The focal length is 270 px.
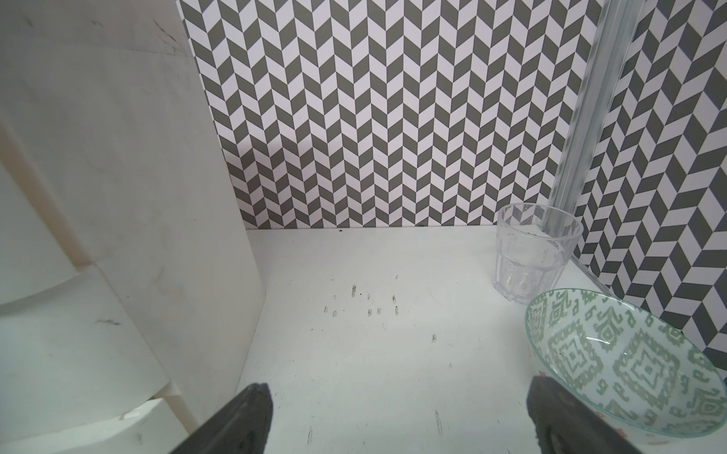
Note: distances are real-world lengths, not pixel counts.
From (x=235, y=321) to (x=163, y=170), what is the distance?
13.2 cm

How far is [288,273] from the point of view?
14.71 inches

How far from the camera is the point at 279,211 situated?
0.494 metres

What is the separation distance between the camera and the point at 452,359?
0.249 m

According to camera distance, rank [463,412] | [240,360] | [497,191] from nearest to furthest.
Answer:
[463,412] < [240,360] < [497,191]

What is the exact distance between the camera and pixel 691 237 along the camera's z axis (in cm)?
26.6

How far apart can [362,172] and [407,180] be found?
7.9 centimetres

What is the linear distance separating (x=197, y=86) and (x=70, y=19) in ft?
0.337

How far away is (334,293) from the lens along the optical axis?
334 mm

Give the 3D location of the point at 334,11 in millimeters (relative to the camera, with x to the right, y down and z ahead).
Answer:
(-37, -271, 371)

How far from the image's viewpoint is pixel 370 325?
287mm

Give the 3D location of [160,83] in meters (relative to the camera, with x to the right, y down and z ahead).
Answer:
(-0.122, -0.081, 0.170)

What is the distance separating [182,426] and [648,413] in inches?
12.35

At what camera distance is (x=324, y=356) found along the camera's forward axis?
0.256 m

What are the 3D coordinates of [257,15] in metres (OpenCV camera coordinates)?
(-0.143, -0.267, 0.376)

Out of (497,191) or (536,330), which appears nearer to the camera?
(536,330)

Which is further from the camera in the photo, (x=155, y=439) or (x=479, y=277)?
(x=479, y=277)

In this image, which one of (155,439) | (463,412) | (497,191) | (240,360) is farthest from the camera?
(497,191)

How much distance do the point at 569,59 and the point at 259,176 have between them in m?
0.502

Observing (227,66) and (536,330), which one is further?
(227,66)

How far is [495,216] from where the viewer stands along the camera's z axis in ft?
1.573

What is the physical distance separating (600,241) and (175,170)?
523mm

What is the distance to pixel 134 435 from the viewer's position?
0.455 feet
